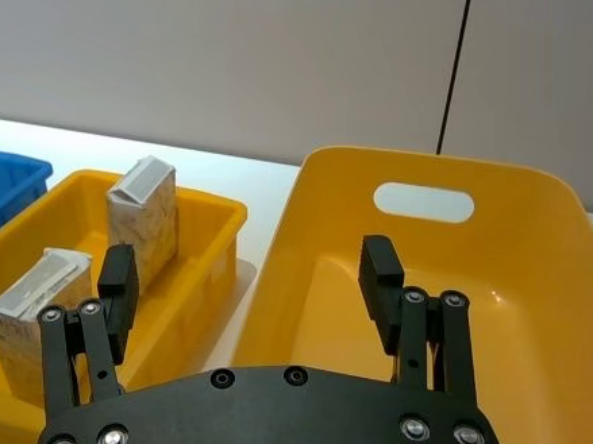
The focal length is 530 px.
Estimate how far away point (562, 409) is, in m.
0.34
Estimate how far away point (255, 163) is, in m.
0.66
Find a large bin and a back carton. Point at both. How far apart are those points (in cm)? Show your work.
Large bin: at (497, 285), depth ~ 45.4 cm
Back carton: at (141, 213), depth ~ 40.5 cm
Offset across the image ~ 30.5 cm
Depth offset = 45.4 - 40.5 = 4.9 cm
Distance = sqrt(offset across the image**2 + depth offset**2) = sqrt(30.5**2 + 4.9**2) = 30.9 cm
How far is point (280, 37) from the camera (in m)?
0.59
